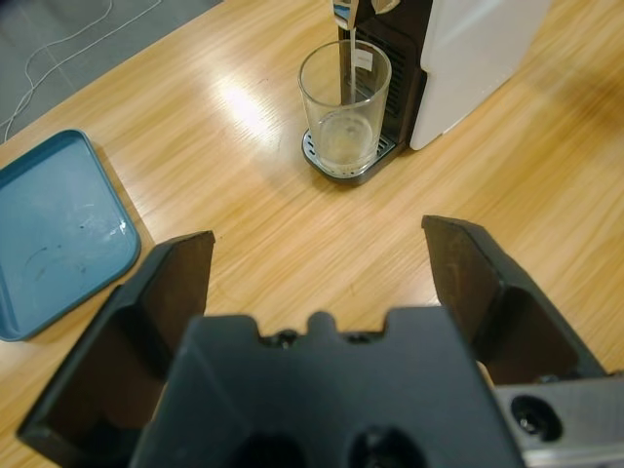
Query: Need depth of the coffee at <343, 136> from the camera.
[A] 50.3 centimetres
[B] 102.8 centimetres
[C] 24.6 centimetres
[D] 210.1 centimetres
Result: C
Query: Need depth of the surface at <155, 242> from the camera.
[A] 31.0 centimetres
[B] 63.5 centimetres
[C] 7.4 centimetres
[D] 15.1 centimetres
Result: A
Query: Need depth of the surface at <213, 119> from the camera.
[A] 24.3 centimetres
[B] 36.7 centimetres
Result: B
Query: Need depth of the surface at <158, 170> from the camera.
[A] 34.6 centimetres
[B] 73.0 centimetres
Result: A
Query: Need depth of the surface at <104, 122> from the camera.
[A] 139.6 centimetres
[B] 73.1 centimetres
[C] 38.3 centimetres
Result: C
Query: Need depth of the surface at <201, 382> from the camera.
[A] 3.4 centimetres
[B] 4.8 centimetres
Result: B
